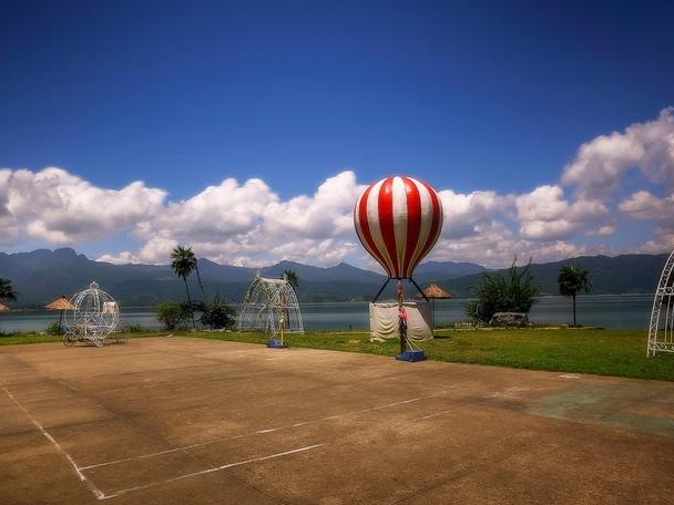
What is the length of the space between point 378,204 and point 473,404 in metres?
17.1

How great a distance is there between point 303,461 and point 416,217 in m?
20.4

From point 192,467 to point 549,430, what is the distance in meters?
6.47

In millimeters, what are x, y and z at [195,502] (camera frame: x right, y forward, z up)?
(-1780, 5601, -3136)

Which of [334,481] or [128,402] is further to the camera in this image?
[128,402]

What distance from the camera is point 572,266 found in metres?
58.1

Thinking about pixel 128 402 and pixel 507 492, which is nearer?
pixel 507 492

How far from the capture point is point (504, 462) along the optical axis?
706 centimetres

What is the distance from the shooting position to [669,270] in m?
17.7

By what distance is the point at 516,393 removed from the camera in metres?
12.0

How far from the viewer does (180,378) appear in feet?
49.5

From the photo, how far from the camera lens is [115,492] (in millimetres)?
5886

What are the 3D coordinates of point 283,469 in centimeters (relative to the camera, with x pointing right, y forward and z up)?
(-82, 678, -326)

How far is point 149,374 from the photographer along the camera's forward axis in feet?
52.2

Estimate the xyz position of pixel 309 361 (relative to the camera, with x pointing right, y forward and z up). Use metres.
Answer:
(-1.18, 19.00, -4.60)

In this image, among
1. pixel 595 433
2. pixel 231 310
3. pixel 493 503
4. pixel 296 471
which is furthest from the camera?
pixel 231 310

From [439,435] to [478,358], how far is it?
10484 millimetres

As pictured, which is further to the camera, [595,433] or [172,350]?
[172,350]

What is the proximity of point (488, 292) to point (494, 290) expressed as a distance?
2.63ft

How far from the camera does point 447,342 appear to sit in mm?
26297

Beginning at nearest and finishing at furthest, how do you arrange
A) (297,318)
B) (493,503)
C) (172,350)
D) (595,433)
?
(493,503) → (595,433) → (172,350) → (297,318)

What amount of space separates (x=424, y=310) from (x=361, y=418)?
17.8 metres

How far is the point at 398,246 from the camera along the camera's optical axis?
1064 inches
